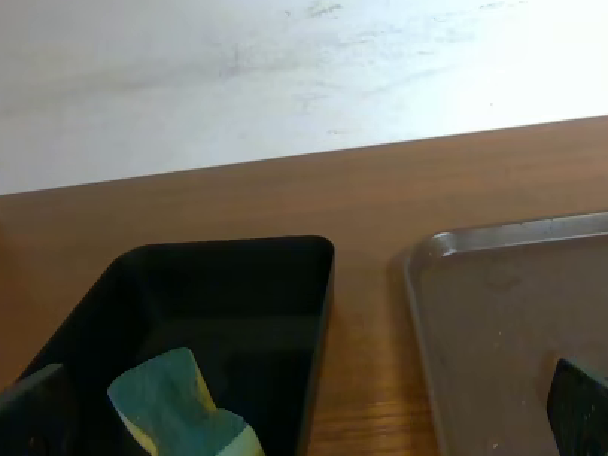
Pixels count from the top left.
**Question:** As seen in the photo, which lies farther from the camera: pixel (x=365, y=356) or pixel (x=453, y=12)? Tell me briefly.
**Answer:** pixel (x=453, y=12)

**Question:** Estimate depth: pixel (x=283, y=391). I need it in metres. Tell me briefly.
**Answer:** 0.310 m, roughly.

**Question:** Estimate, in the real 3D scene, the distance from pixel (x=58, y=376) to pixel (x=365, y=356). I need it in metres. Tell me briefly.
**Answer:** About 0.252 m, straight-line.

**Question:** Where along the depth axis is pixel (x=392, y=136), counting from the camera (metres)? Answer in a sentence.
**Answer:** The camera is 0.607 m from pixel (x=392, y=136).

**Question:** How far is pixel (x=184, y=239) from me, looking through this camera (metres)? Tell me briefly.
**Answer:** Looks like 0.501 m.

